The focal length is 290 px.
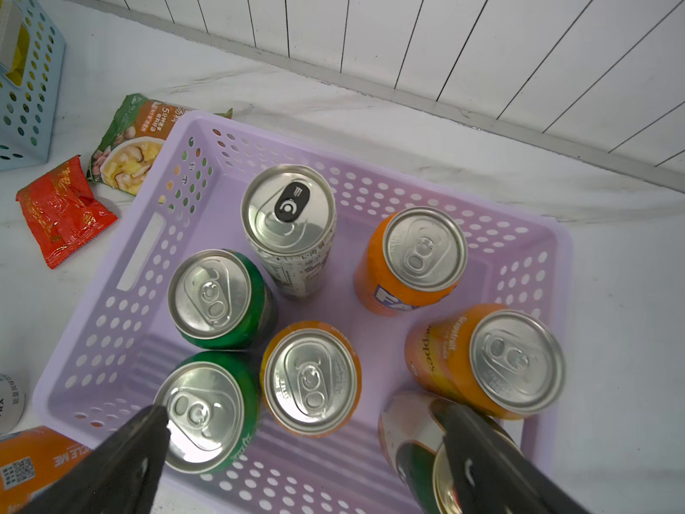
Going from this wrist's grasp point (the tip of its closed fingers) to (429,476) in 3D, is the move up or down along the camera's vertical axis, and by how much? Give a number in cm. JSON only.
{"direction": "down", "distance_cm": 6.0}

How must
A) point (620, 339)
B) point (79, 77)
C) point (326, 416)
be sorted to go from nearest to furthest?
point (326, 416), point (620, 339), point (79, 77)

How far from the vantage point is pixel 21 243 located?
0.280 metres

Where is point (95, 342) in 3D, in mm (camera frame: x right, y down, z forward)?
(-199, 64, 208)

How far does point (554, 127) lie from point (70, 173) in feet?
1.855

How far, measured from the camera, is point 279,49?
15.96 inches

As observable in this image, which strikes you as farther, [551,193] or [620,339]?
[551,193]

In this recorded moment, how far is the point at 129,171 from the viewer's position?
304 mm

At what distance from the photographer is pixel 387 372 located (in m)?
0.282

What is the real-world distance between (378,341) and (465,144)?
0.246m

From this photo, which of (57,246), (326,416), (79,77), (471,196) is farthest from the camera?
(79,77)

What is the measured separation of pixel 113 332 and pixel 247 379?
0.483 feet

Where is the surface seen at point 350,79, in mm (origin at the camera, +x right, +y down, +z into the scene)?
(8, -223, 392)

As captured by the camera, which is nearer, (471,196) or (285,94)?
(471,196)

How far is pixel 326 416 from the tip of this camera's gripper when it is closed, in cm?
7.7

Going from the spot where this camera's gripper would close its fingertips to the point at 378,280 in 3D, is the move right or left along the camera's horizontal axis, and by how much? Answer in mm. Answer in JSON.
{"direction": "right", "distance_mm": 35}

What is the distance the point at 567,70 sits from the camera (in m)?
0.328

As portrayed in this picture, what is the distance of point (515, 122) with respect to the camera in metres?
0.392

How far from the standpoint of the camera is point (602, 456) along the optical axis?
0.287 metres

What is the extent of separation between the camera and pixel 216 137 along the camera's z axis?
0.267 meters

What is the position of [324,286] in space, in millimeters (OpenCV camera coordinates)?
(-21, 29, 298)

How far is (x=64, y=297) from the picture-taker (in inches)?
10.59

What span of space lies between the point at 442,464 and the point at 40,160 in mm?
483

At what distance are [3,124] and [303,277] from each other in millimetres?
356

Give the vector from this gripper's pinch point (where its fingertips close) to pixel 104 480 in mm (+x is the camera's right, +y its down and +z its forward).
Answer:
(-44, -2, -34)

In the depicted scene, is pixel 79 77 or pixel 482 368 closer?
pixel 482 368

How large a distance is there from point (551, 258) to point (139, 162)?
1.357 feet
